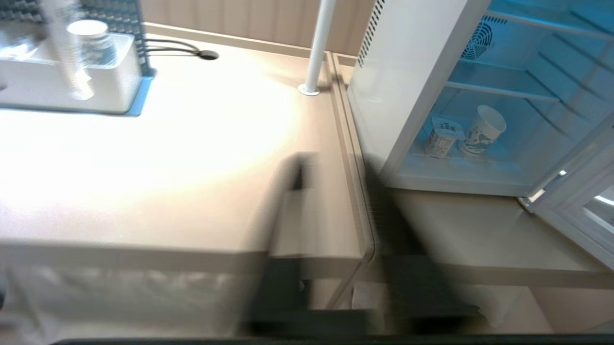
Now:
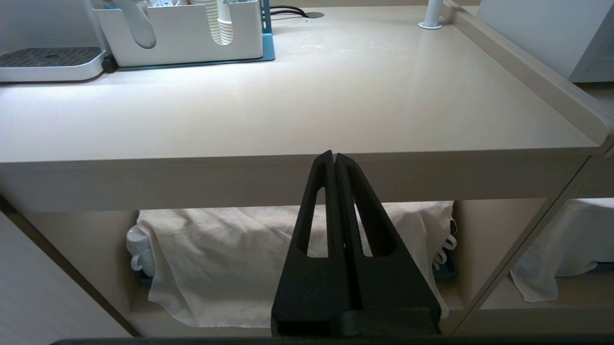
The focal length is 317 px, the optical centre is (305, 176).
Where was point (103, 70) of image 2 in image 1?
out of view
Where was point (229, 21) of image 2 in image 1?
[90, 77]
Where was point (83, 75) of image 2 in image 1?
out of view
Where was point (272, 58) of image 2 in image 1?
[138, 114]
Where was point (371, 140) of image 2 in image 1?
[180, 234]
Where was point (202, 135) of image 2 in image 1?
[23, 213]
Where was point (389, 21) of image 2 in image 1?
[276, 77]
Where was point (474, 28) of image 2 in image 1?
[339, 105]
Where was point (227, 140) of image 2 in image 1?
[45, 221]
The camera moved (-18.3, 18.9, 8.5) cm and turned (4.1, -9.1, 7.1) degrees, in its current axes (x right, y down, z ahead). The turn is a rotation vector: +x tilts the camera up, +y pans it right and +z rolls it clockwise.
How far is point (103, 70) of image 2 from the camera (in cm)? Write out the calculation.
Match in image 1: out of view, so can't triangulate
Depth ≈ 58.4 cm
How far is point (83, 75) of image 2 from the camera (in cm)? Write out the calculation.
Match in image 1: out of view, so can't triangulate
Depth ≈ 55.2 cm
